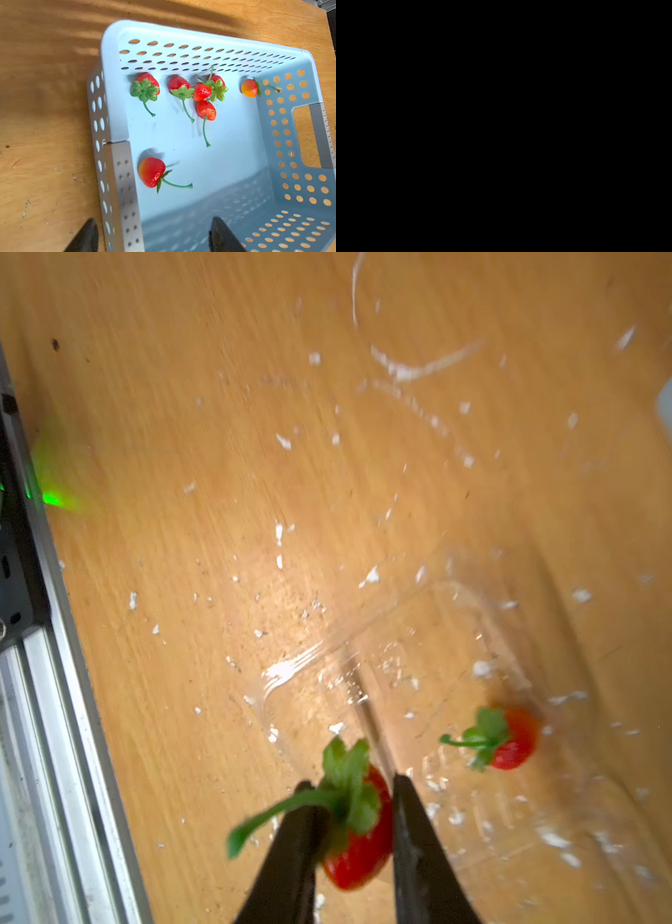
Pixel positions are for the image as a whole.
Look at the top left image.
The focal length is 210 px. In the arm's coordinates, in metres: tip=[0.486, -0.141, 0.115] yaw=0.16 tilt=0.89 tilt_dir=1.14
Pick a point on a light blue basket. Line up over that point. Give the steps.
Light blue basket: pixel (122, 178)
Where the gripper would land: (127, 217)
Offset right in the image ≈ -0.004 m
Offset up in the image ≈ 0.019 m
Image right, in the arm's axes = (cos(yaw), sin(yaw)) = (cos(0.16), sin(0.16)) = (0.987, 0.159)
Image up, in the arm's axes = (-sin(yaw), cos(yaw)) = (-0.159, 0.987)
Move = offset right · image right + offset up · image up = -0.004 · (0.987, 0.159) + 0.019 · (-0.159, 0.987) = (-0.007, 0.018) m
Target = tip + move = (0.486, -0.141) + (-0.007, 0.018) = (0.479, -0.123) m
Length of the move = √((-0.007)² + 0.018²) = 0.019 m
Lined up before the move (within 0.02 m)? 0.019 < 0.02, so yes
